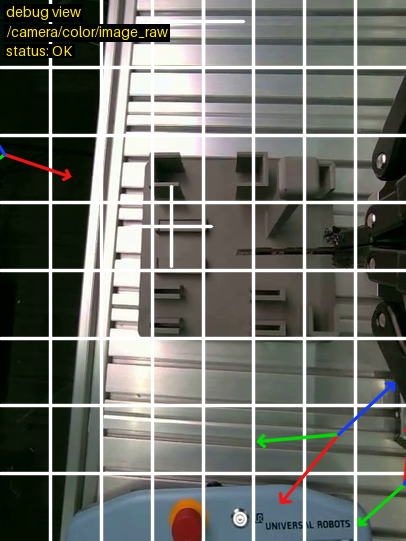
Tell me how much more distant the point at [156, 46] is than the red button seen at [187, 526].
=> 118 millimetres
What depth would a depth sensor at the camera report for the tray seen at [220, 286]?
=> 374 millimetres
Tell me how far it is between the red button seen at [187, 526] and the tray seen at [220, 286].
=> 230 millimetres
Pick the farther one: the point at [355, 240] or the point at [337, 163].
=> the point at [337, 163]
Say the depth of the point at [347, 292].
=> 372 millimetres
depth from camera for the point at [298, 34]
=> 411 millimetres
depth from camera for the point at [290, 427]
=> 359 millimetres
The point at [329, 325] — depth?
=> 340 millimetres
